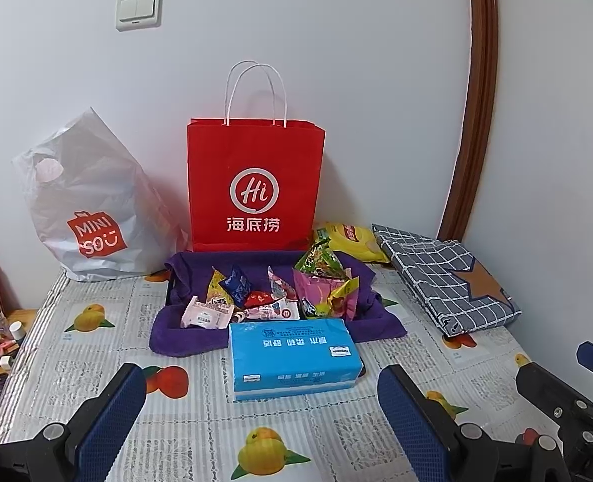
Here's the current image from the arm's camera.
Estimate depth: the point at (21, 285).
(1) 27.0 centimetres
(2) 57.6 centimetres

2

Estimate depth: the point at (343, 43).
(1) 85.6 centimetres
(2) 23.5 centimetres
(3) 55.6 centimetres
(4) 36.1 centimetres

3

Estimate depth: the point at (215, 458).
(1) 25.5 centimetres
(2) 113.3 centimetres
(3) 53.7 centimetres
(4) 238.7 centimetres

1

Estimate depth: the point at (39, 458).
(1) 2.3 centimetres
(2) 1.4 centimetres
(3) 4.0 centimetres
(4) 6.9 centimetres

3

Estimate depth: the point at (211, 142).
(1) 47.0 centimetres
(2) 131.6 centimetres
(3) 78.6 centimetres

1

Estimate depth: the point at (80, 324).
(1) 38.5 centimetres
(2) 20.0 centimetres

1

